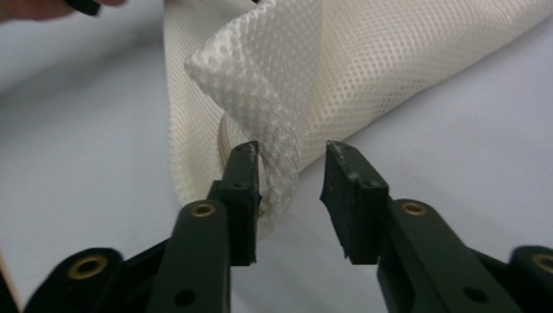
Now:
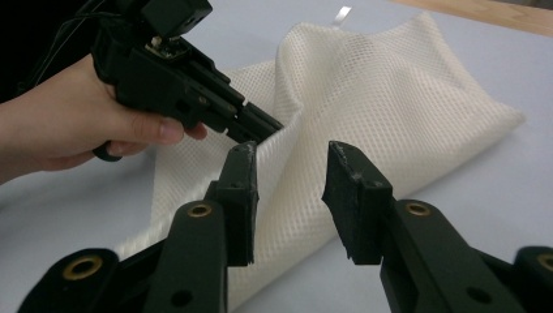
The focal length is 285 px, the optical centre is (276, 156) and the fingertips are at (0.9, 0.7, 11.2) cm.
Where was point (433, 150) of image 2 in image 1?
[489, 17]
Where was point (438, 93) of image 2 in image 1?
out of view
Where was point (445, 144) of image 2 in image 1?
[502, 9]
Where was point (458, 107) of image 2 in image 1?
out of view
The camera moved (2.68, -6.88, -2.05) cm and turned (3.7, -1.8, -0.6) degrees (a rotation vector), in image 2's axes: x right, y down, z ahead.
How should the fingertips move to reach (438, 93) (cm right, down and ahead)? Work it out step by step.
In image 1: out of view, so can't triangulate
Estimated depth ≈ 24.0 cm
Right of the camera ≈ 13.9 cm
Down from the camera ≈ -5.4 cm
Offset = (right, down, depth) - fingertips = (13.9, -5.4, 24.0) - (0.9, 0.7, 11.2) = (13.0, -6.1, 12.8) cm
Would the fingertips close on that exact spot? no
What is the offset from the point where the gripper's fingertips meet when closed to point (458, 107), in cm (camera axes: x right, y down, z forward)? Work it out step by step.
In image 1: out of view, so can't triangulate
Estimated depth ≈ 22.9 cm
Right of the camera ≈ 14.8 cm
Down from the camera ≈ -4.0 cm
Offset = (right, down, depth) - fingertips = (14.8, -4.0, 22.9) - (0.9, 0.7, 11.2) = (13.9, -4.7, 11.7) cm
Would the fingertips close on that exact spot? no
